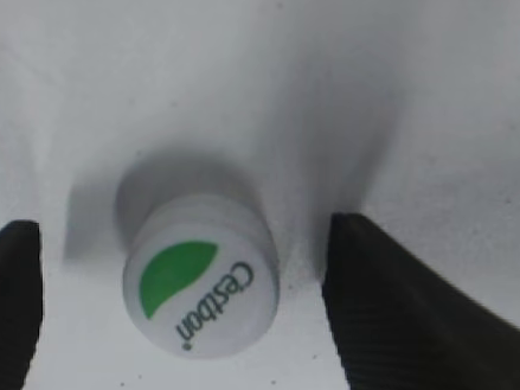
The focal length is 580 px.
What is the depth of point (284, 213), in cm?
11.3
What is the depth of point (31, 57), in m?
0.11
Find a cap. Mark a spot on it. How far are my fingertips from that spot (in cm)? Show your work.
Where the fingertips would meet: at (187, 264), depth ≈ 12.1 cm
Cap: at (200, 293), depth ≈ 10.7 cm
Ahead = object depth − fingertip depth = 10.7 − 12.1 = -1.4 cm
Right of the fingertips ≈ 0.3 cm
Down from the fingertips ≈ 0.2 cm
Straight-line distance = √(ahead² + right² + down²) = √((-1.4)² + 0.3² + 0.2²) = 1.4 cm
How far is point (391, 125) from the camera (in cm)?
10.5
